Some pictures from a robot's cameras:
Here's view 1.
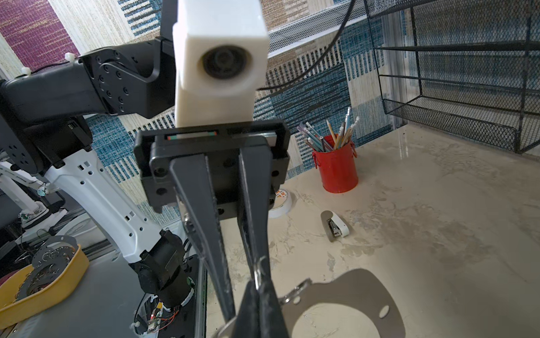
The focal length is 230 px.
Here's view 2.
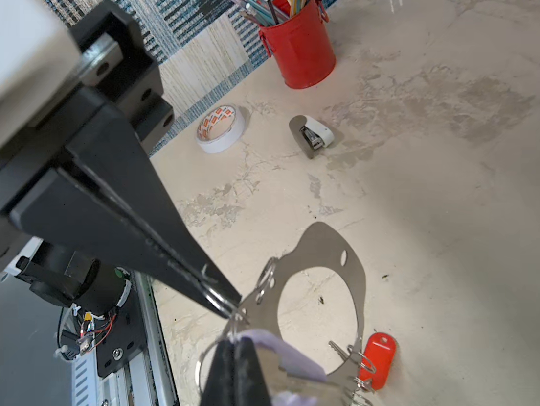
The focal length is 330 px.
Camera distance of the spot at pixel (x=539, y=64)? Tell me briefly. It's roughly 0.393 m from the lens.
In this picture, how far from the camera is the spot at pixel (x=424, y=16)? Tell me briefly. Around 0.519 m.
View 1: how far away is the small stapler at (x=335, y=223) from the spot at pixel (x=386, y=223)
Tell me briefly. approx 0.097 m
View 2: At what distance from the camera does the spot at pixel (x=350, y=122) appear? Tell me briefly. I'd estimate 0.467 m.
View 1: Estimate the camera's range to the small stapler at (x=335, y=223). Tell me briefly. I'd say 0.485 m.
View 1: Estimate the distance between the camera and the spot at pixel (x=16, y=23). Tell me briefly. The depth is 0.482 m.
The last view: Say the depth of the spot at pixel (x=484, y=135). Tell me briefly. Approximately 0.376 m.
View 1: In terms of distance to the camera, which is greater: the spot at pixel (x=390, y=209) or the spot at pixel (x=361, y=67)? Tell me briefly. I'd go with the spot at pixel (x=361, y=67).
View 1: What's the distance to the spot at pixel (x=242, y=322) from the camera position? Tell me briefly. Depth: 0.070 m.
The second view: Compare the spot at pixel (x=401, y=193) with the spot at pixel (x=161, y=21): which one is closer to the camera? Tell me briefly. The spot at pixel (x=401, y=193), it seems.
